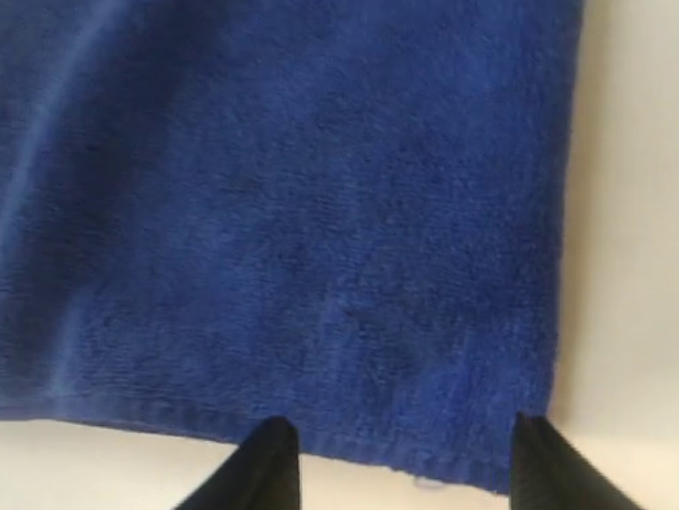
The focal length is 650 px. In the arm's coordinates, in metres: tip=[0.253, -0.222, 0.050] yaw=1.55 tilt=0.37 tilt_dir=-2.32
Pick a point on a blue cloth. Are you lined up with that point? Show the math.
Blue cloth: pixel (250, 212)
Where the gripper would land: (444, 408)
Offset right in the image ≈ -0.053 m
Offset up in the image ≈ 0.046 m
Image right, in the arm's axes = (cos(yaw), sin(yaw)) = (cos(1.55), sin(1.55)) = (0.021, 1.000)
Image up, in the arm's axes = (-sin(yaw), cos(yaw)) = (-1.000, 0.021)
Move = offset right * image right + offset up * image up = -0.053 * (0.021, 1.000) + 0.046 * (-1.000, 0.021) = (-0.047, -0.052) m
Target = tip + move = (0.253, -0.222) + (-0.047, -0.052) = (0.206, -0.274) m
Distance to move = sqrt((-0.047)^2 + (-0.052)^2) = 0.070 m
Lined up (within 0.02 m)? 0.070 >= 0.02, so no
